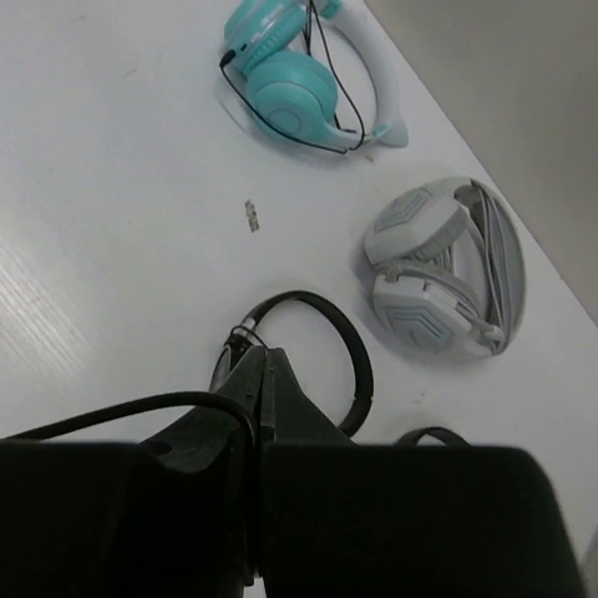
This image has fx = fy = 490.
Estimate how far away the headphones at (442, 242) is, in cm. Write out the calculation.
Actual size ≈ 17.1 cm
Endpoints: (433, 182), (459, 354)
Apparent size = √((459 - 433)² + (354 - 182)²) = 174 px
Distance = focal length × actual size / apparent size = 490 × 17.1 / 174 = 48.2 cm
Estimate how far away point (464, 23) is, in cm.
53.3
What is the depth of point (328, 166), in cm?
52.6
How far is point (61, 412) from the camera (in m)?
0.377
